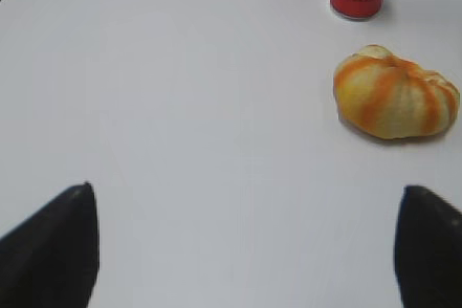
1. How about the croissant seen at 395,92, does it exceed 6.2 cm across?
Yes.
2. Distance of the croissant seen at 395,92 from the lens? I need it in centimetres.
Approx. 39.8 cm.
